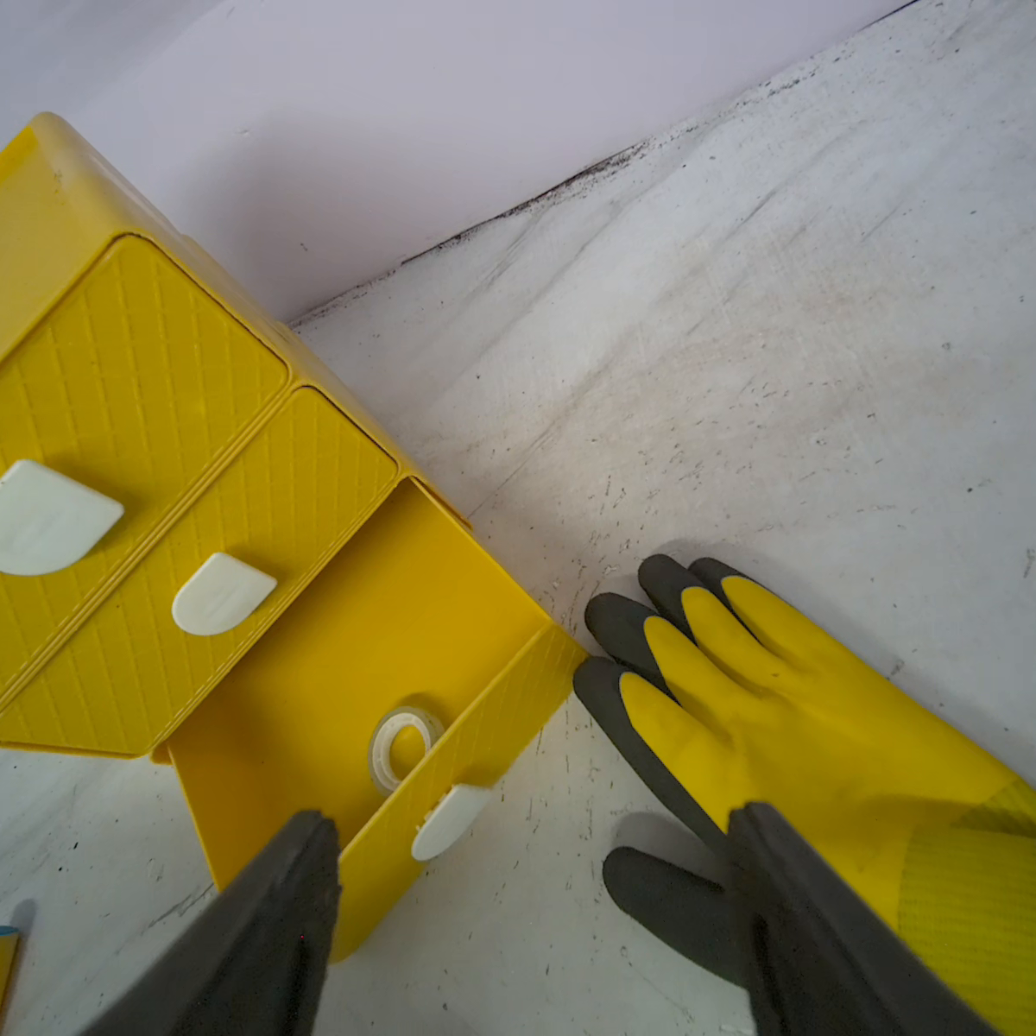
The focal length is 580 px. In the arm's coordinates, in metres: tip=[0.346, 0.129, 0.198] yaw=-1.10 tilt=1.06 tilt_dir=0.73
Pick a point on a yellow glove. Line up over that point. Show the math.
Yellow glove: pixel (734, 699)
Spot straight below the gripper: (719, 864)
Error right in the picture: about 0.019 m
Error up in the picture: about 0.053 m
Picture right, in the arm's axes = (cos(yaw), sin(yaw)) = (cos(-1.10), sin(-1.10)) = (0.454, -0.891)
Picture up, in the arm's axes = (-sin(yaw), cos(yaw)) = (0.891, 0.454)
Move = error right * picture right + error up * picture up = 0.019 * (0.454, -0.891) + 0.053 * (0.891, 0.454) = (0.056, 0.007) m
Target = tip + move = (0.346, 0.129) + (0.056, 0.007) = (0.402, 0.136) m
Length of the move = sqrt(0.056^2 + 0.007^2) = 0.056 m
Already lined up (within 0.02 m)? 0.056 >= 0.02, so no
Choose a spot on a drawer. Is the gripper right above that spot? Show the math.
Drawer: pixel (123, 681)
Spot straight below the gripper: (719, 864)
Error right in the picture: about -0.225 m
Error up in the picture: about 0.063 m
Picture right, in the arm's axes = (cos(yaw), sin(yaw)) = (cos(-1.10), sin(-1.10)) = (0.454, -0.891)
Picture up, in the arm's axes = (-sin(yaw), cos(yaw)) = (0.891, 0.454)
Move = error right * picture right + error up * picture up = -0.225 * (0.454, -0.891) + 0.063 * (0.891, 0.454) = (-0.046, 0.229) m
Target = tip + move = (0.346, 0.129) + (-0.046, 0.229) = (0.300, 0.358) m
Length of the move = sqrt((-0.046)^2 + 0.229^2) = 0.234 m
Lined up (within 0.02 m)? 0.234 >= 0.02, so no
